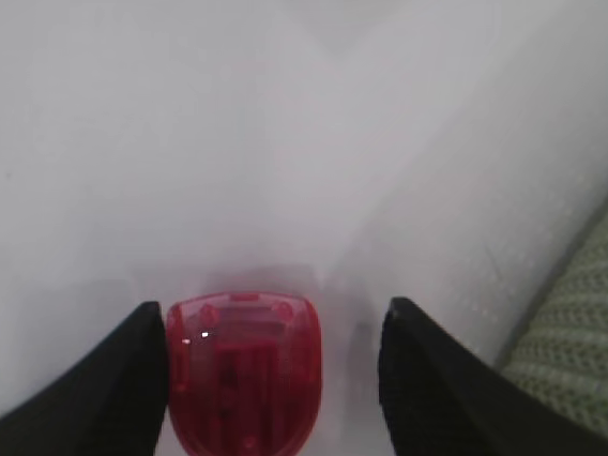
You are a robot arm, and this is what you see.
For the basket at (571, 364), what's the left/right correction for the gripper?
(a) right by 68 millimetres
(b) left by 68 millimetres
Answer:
(a) right by 68 millimetres
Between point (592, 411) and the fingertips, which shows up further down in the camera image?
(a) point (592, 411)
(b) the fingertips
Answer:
(a) point (592, 411)
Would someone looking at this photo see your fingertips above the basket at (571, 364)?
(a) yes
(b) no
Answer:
(a) yes
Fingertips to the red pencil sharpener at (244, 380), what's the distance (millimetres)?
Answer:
16 millimetres
